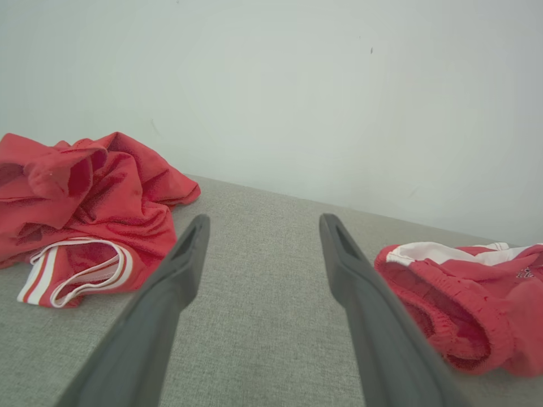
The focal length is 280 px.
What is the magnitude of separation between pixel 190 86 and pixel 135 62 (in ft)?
0.380

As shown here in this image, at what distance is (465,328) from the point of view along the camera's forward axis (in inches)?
7.74

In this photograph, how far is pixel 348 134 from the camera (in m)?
0.542

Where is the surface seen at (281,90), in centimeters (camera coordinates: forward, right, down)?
(51.6, 1.9, -21.4)

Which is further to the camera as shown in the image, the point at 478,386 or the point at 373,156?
the point at 373,156

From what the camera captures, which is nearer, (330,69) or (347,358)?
(347,358)

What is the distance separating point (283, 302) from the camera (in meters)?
0.237

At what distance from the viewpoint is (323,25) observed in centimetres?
46.7

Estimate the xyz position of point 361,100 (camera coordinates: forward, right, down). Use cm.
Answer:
(51.3, 16.7, -19.2)

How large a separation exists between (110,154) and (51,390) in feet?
0.578

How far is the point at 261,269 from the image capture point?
0.267 m

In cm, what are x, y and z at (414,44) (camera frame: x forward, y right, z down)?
(46.9, 24.7, -27.3)

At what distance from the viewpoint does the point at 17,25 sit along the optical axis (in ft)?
1.618

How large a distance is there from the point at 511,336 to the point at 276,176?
0.458 m

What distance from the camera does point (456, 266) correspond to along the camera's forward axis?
0.834ft

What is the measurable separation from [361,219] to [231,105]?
1.074 feet

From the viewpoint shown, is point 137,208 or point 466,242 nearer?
point 137,208

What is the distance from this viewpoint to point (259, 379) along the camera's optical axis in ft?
0.599

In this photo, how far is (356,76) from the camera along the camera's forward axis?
0.497 m

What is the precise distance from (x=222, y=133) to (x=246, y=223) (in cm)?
29.0

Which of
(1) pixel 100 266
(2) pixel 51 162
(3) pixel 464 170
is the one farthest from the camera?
(3) pixel 464 170

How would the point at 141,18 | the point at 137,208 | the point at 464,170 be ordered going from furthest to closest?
the point at 464,170
the point at 141,18
the point at 137,208

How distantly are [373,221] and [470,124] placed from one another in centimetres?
30.2
